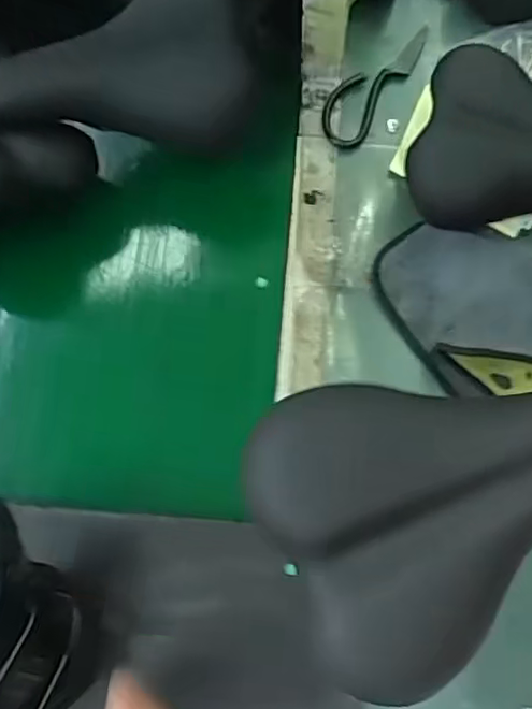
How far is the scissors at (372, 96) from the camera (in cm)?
66.3
